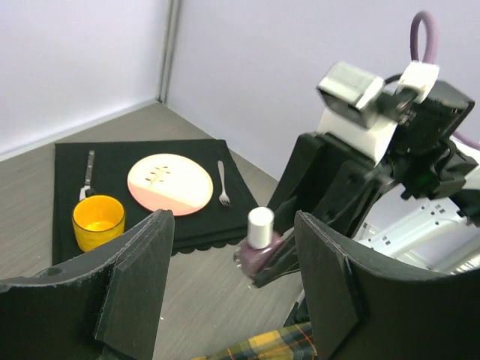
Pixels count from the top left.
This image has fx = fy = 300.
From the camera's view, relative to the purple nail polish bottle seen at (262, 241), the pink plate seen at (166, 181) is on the left.
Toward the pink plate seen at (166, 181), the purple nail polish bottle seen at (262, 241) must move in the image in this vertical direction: up.
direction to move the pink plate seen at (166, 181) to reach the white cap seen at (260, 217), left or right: right
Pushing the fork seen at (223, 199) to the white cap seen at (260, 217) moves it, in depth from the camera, closer
